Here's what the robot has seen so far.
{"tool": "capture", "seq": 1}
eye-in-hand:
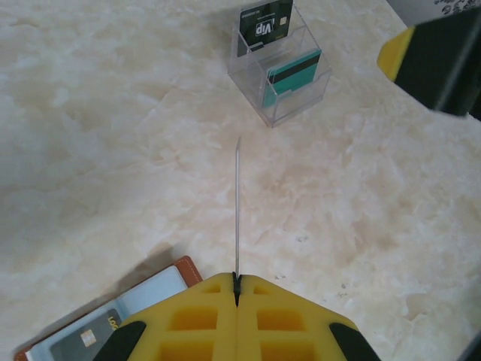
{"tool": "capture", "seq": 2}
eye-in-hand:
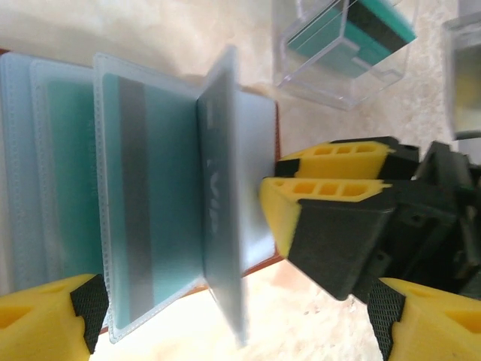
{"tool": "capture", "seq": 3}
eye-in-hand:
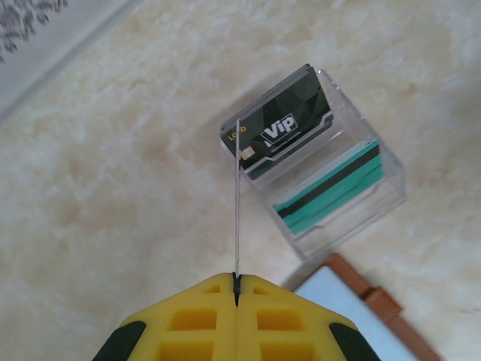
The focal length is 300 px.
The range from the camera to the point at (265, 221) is 28.2 cm.
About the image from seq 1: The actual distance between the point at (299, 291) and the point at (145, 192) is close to 19.5 cm.
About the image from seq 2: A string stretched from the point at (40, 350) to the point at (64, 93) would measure 8.4 cm.
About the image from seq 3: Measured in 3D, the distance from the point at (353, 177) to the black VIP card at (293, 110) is 7.3 cm.
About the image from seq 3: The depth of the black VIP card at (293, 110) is 23.6 cm.
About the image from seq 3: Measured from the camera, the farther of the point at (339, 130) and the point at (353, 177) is the point at (339, 130).
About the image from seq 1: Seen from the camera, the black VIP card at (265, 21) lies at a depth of 35.9 cm.
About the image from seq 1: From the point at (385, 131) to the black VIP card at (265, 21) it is 23.6 cm.
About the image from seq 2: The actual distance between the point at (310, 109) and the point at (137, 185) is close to 15.4 cm.
